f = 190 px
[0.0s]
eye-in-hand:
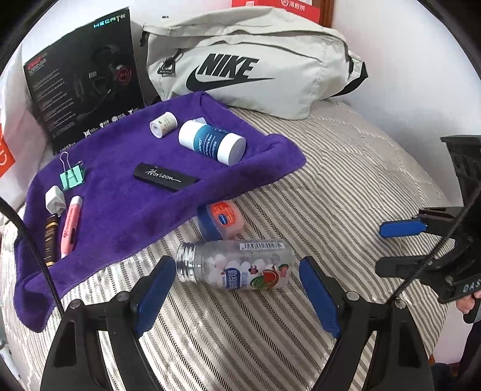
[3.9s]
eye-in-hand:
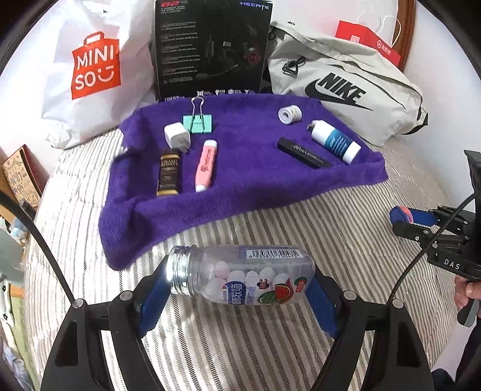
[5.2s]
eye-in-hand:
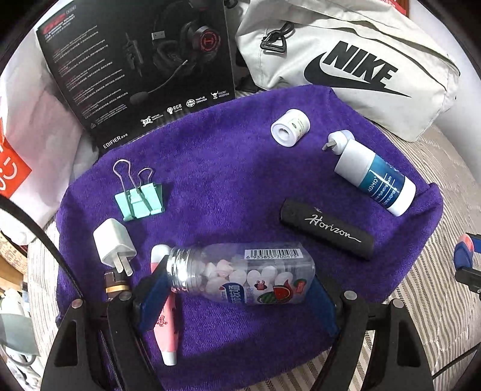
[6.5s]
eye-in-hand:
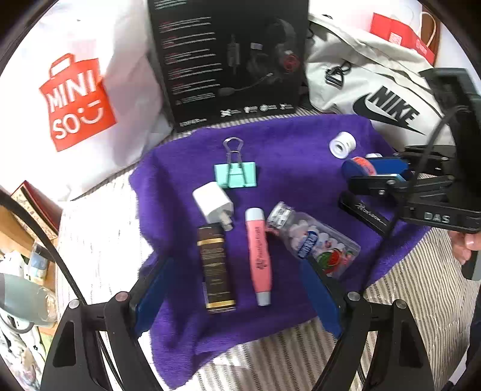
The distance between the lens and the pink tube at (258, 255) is 15.1 centimetres.
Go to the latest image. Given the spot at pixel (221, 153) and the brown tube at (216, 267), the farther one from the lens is the spot at pixel (221, 153).
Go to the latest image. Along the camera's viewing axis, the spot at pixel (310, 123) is 22.5 centimetres out.
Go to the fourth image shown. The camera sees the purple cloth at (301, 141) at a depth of 23.3 centimetres.
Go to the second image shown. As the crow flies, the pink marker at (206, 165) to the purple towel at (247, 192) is 6.4 centimetres.
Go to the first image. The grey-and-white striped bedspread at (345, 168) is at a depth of 22.4 centimetres.
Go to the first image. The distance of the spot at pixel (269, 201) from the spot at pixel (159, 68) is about 30.0 centimetres.
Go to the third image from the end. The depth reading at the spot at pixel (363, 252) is 16.4 centimetres.
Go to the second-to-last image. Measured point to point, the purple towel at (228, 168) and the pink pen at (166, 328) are 14.0 centimetres apart.
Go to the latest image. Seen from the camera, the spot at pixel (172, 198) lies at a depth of 18.2 centimetres.
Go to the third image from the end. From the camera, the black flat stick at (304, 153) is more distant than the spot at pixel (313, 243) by 5.7 centimetres.
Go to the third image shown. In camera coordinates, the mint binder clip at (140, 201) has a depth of 14.1 centimetres.
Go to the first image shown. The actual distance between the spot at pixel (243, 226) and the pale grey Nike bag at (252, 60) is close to 24.6 centimetres.
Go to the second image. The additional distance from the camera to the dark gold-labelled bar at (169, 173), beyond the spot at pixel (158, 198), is 4.9 centimetres.
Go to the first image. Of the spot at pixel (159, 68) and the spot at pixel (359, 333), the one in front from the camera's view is the spot at pixel (359, 333).
